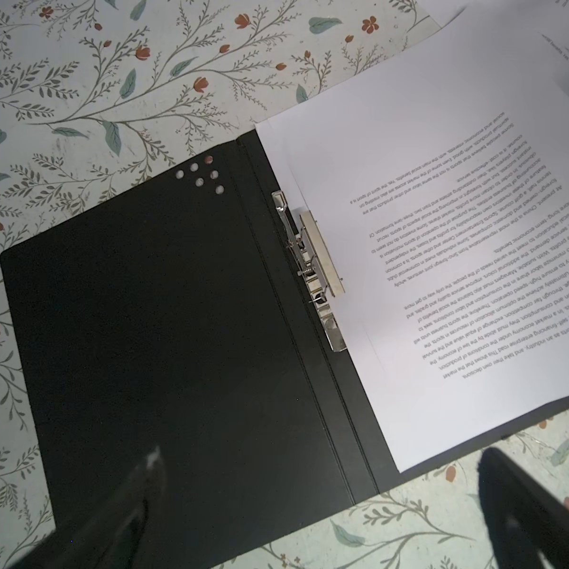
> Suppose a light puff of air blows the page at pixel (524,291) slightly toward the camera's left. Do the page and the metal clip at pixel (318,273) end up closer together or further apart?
Closer together
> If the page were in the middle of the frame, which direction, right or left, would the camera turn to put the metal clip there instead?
Left
